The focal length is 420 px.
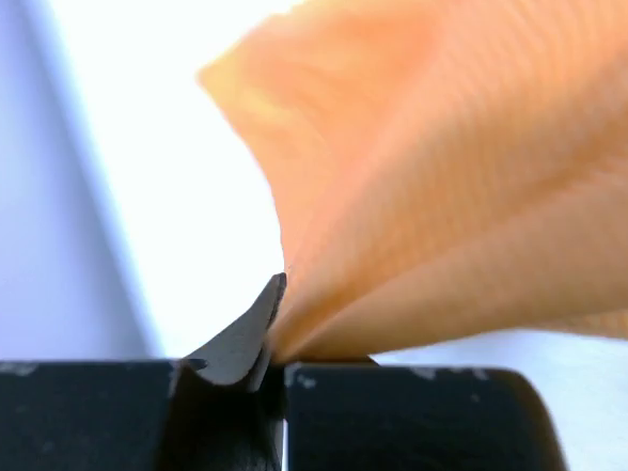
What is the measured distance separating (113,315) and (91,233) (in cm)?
6.3

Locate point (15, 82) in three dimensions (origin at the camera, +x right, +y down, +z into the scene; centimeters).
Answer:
(-21.4, -10.9, 29.1)

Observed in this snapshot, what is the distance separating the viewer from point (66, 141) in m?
0.313

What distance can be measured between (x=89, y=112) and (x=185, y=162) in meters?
0.100

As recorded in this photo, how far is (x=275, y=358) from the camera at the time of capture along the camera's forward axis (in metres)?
0.078

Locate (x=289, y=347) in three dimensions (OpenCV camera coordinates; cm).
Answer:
(-0.5, 2.2, 8.3)

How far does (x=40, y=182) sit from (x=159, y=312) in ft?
0.406

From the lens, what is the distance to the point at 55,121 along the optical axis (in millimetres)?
310

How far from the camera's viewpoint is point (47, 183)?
0.290 metres

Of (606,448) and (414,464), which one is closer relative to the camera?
(414,464)

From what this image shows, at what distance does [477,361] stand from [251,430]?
20.2 centimetres

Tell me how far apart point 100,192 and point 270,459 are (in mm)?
303

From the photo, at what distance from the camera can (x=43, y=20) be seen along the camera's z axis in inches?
12.81

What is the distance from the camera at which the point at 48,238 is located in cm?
28.0

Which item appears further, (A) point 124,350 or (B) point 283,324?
(A) point 124,350

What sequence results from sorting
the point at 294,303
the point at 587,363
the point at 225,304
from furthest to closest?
the point at 225,304
the point at 587,363
the point at 294,303

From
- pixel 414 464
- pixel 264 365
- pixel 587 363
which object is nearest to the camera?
pixel 414 464

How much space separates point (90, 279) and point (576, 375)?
0.308 metres

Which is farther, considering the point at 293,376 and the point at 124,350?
the point at 124,350

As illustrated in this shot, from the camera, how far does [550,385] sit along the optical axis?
0.701 ft

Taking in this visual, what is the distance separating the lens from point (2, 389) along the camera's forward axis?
0.102 feet

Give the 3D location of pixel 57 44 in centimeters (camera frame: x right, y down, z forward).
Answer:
(-20.4, -15.2, 32.4)

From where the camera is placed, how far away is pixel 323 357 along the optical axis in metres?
0.078
